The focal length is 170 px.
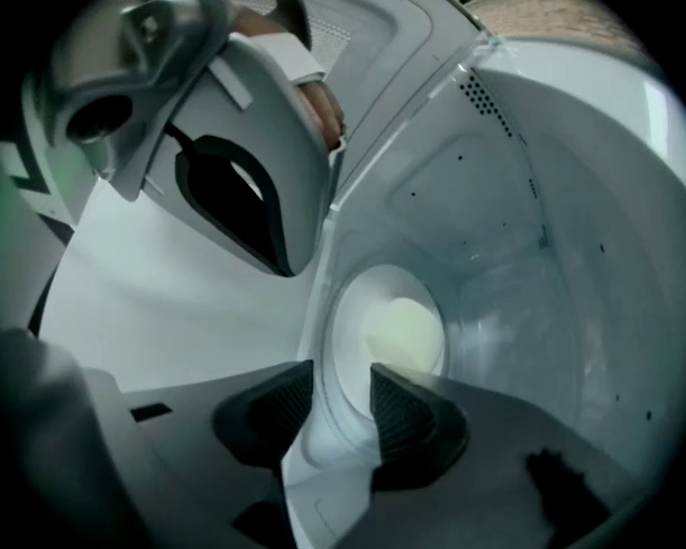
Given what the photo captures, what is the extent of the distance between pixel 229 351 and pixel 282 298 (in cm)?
7.0

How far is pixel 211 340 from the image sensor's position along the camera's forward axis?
11.8 centimetres

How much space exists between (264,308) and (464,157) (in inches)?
9.30

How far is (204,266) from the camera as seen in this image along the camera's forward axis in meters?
0.133

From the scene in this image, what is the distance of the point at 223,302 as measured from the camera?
134 millimetres

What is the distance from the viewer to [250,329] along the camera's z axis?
0.137 m

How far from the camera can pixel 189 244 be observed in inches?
5.06

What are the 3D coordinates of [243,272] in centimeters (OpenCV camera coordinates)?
(-9.7, -0.2, 15.1)

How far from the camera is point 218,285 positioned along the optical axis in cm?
13.6

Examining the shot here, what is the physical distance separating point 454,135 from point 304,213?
139 mm

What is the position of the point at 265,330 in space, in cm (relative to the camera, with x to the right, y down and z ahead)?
(-7.1, 5.1, 14.3)

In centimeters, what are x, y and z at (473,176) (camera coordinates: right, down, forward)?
(13.1, -9.9, 13.3)

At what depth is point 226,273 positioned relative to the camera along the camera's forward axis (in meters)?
0.142

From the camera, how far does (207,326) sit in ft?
0.394

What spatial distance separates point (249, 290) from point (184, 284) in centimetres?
6.2

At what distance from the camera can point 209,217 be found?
0.288ft
